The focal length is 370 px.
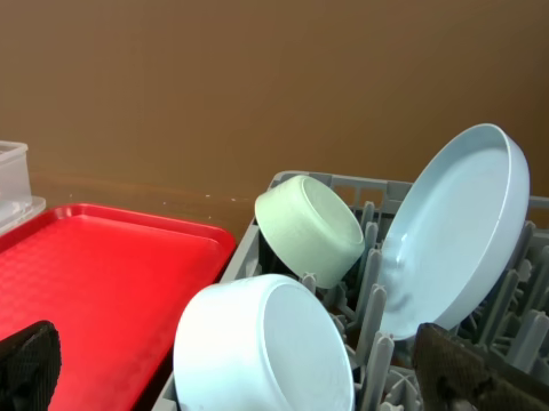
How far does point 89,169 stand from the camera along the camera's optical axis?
664mm

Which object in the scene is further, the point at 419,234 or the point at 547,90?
the point at 547,90

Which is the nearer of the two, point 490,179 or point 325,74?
point 490,179

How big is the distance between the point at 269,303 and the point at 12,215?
0.496 m

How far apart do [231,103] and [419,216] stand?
1.099ft

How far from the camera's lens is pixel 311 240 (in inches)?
12.79

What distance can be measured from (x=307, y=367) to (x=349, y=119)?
0.432 m

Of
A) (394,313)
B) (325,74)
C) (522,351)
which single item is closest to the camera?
(522,351)

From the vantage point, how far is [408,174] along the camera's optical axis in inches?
23.08

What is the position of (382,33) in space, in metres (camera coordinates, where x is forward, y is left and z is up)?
(0.517, -0.145, 0.234)

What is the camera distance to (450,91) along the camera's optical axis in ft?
1.755

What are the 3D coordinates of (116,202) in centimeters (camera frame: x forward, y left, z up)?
(59.8, 26.5, 0.5)

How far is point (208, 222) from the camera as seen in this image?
55.6cm

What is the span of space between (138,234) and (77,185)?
0.243m

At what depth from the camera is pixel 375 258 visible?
14.01 inches

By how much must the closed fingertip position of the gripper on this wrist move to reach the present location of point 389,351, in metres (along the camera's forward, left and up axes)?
(0.158, -0.085, -0.062)

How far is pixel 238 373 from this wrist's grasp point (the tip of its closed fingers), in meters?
0.096

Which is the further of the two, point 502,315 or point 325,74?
point 325,74

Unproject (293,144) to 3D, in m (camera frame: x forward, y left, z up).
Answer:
(0.594, -0.028, 0.097)

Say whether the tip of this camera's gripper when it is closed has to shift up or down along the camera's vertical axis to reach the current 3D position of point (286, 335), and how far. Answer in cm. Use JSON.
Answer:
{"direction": "down", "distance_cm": 3.6}

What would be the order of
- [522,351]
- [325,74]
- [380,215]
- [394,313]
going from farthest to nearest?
[325,74], [380,215], [394,313], [522,351]

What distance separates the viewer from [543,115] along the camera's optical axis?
20.93 inches

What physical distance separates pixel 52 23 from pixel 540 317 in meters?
0.728

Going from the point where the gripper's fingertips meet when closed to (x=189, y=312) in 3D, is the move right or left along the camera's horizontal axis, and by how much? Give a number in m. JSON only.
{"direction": "left", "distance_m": 0.038}

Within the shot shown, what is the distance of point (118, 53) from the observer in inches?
22.66

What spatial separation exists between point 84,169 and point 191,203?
0.773 feet

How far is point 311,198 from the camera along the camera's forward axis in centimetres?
34.2
